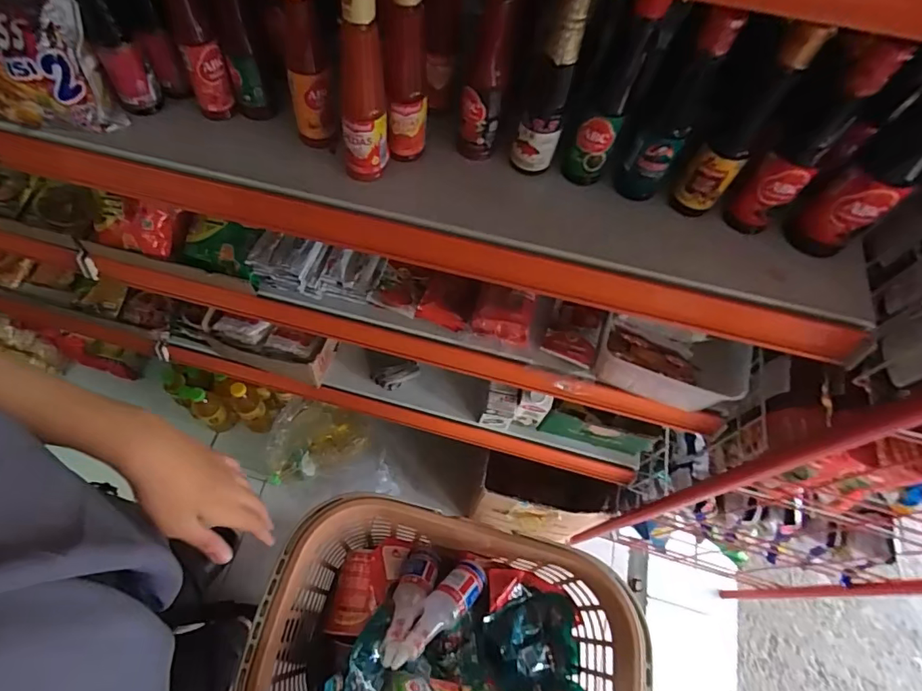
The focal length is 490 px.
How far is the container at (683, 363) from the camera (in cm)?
58.8
